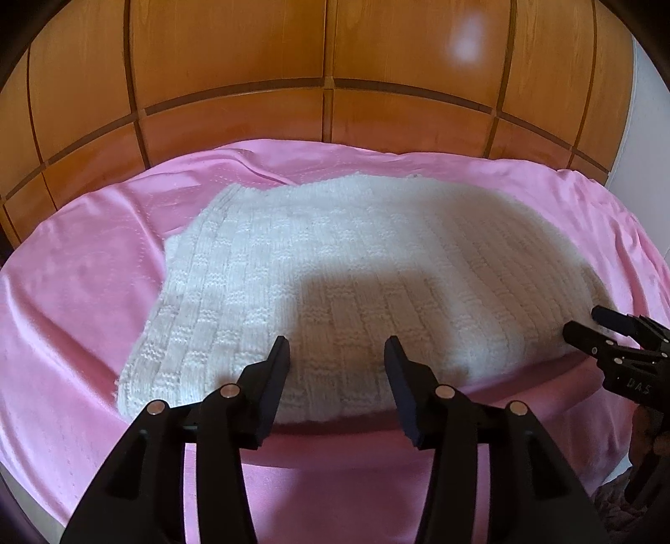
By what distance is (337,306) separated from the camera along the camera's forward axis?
0.155 m

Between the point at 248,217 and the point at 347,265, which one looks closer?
the point at 347,265

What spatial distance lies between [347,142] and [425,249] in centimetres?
36.7

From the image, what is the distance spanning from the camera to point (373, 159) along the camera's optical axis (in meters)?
0.415

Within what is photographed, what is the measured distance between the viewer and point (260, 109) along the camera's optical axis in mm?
384

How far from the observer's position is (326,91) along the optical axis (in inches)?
14.79

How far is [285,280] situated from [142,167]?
51.4cm

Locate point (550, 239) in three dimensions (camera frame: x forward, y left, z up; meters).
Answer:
(0.223, -0.259, 0.049)

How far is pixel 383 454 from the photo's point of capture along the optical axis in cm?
11.0

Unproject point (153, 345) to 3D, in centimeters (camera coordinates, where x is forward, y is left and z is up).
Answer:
(12.9, 11.2, -4.0)

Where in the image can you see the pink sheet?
[75,317]

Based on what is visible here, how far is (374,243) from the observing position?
0.637ft

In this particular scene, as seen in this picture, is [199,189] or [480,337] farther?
[199,189]

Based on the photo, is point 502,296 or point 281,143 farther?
point 281,143

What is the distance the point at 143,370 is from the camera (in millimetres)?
114

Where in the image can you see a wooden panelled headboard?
(327, 50)

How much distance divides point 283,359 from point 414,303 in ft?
0.290

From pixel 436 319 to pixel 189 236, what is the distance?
0.701ft

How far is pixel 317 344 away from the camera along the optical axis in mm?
137
